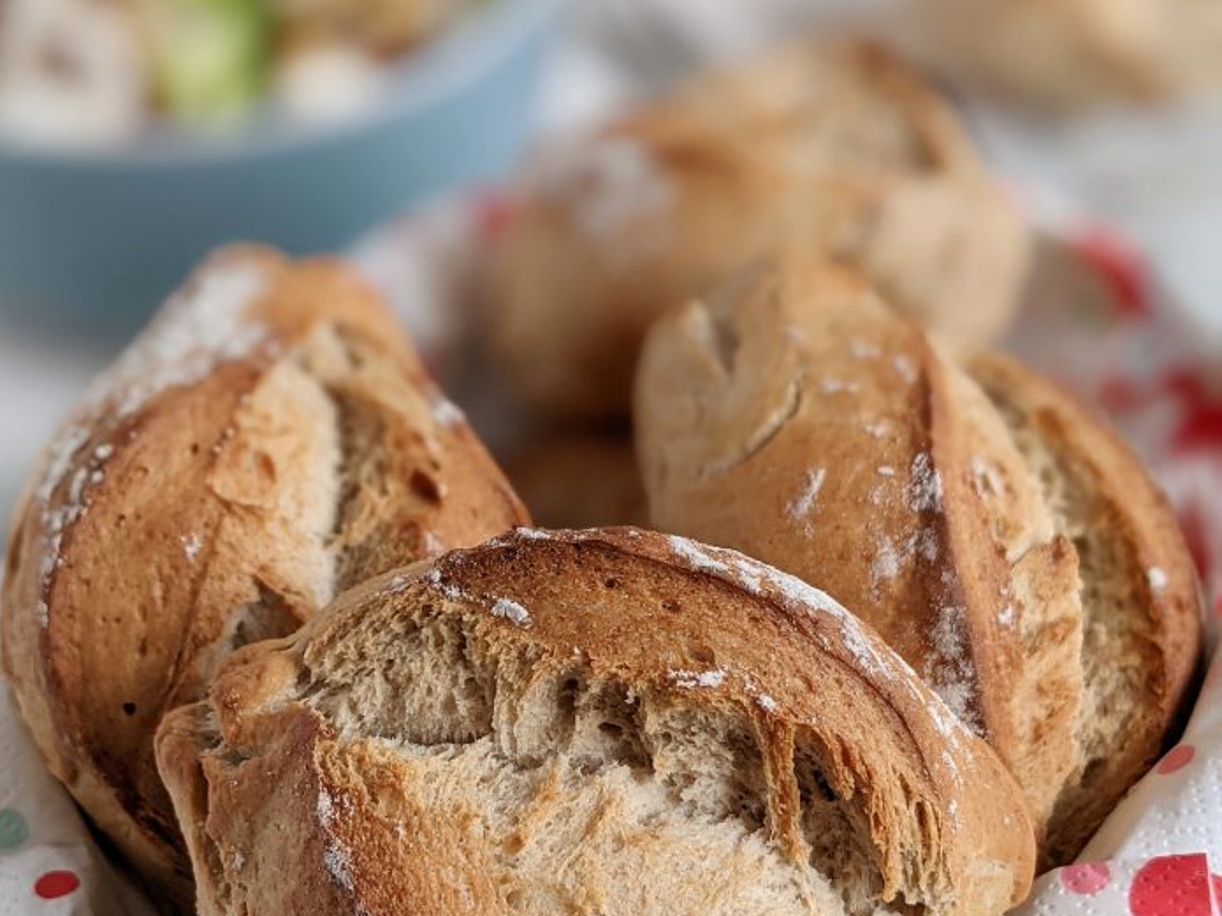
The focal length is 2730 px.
what is distance of the bread roll seen at 591,862 to the camera
Give it in mm.
Answer: 315
